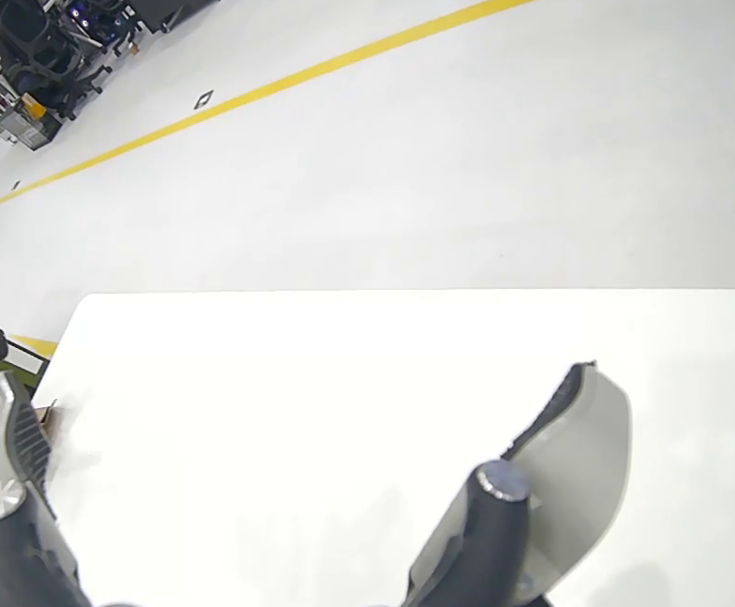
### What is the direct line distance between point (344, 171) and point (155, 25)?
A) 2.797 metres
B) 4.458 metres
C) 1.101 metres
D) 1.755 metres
A)

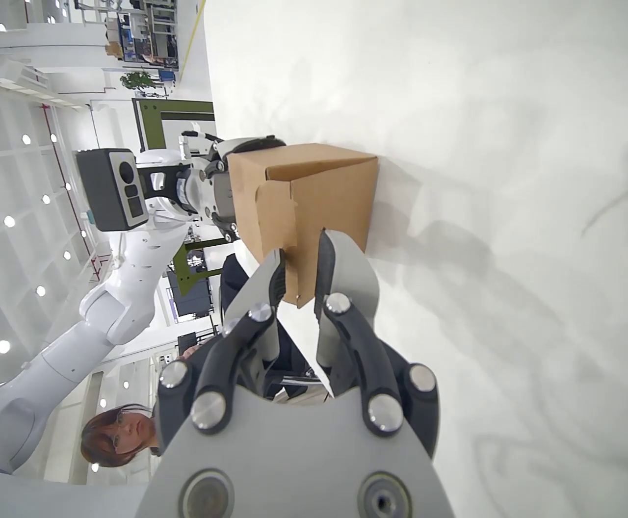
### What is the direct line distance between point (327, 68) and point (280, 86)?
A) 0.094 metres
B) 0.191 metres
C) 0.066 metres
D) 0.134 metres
A)

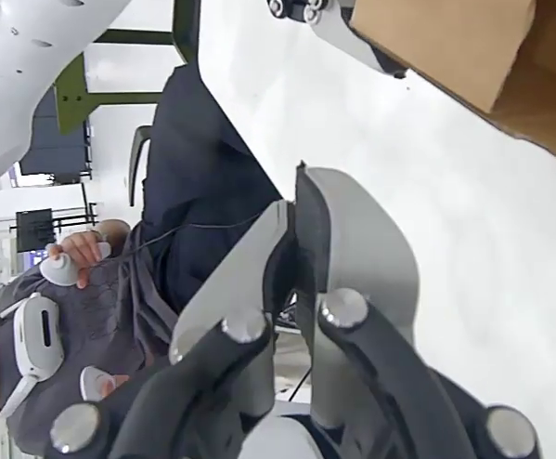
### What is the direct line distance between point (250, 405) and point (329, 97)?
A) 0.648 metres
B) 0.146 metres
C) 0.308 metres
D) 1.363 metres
C)

